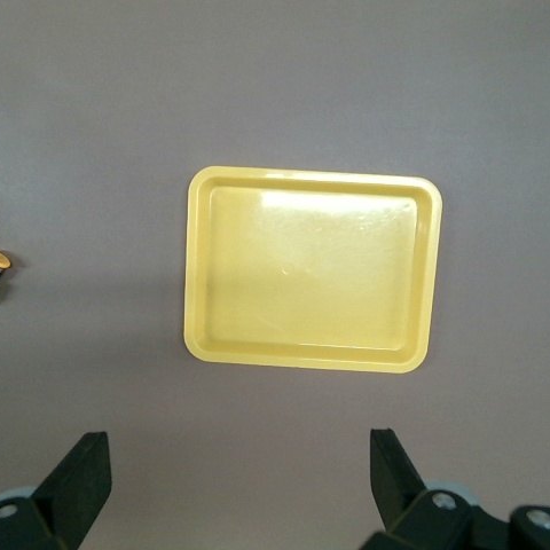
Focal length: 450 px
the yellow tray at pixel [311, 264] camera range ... 61.8 centimetres.
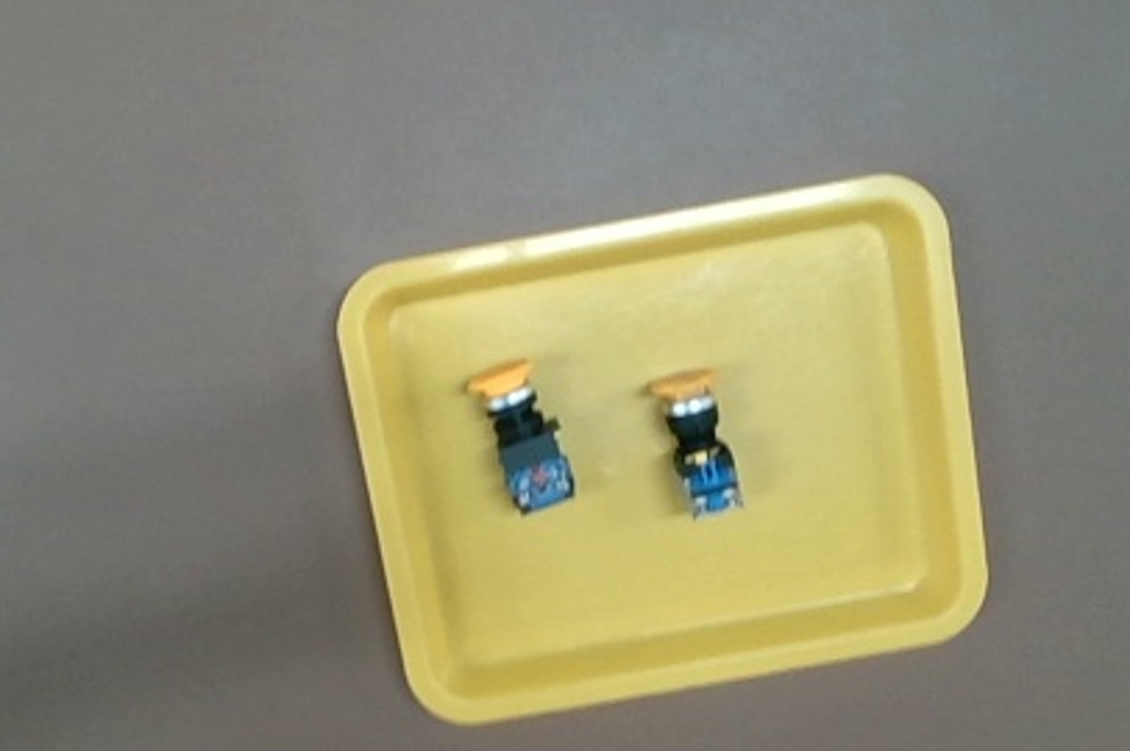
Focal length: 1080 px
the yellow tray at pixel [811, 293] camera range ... 60.7 centimetres.
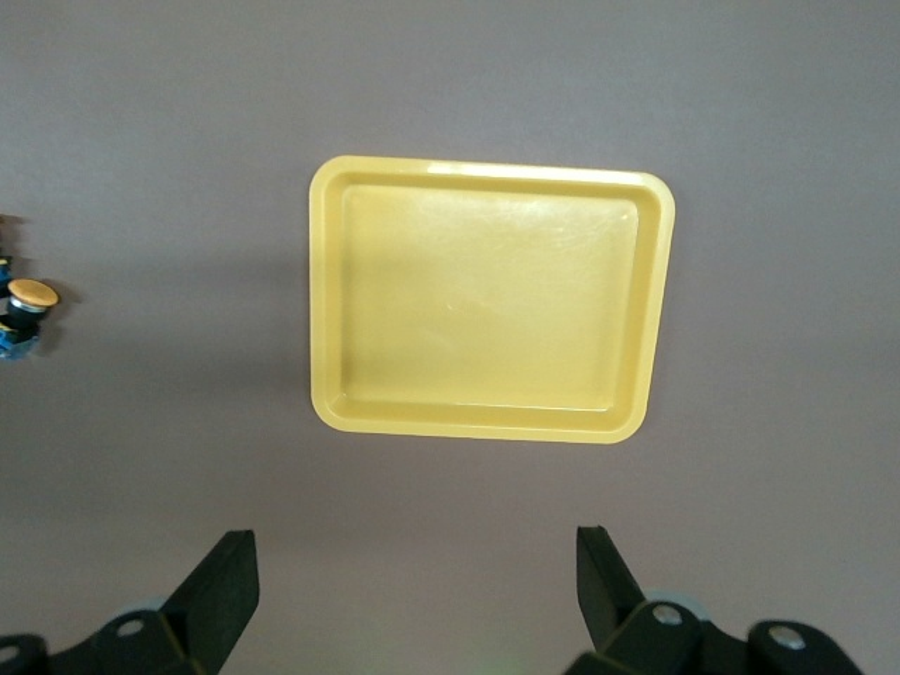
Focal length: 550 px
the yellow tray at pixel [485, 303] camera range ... 54.1 centimetres.
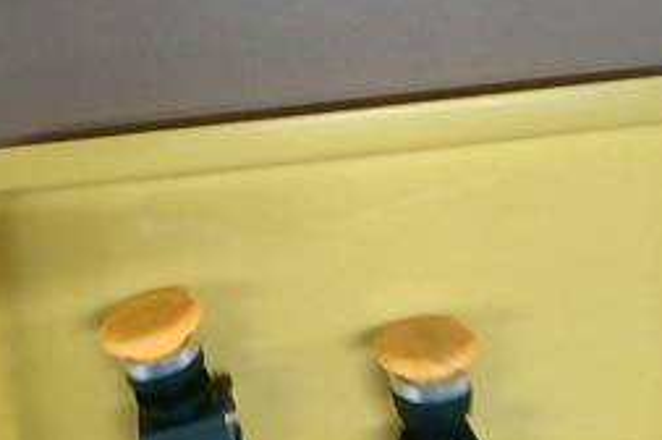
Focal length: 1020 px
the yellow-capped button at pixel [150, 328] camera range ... 35.9 centimetres.
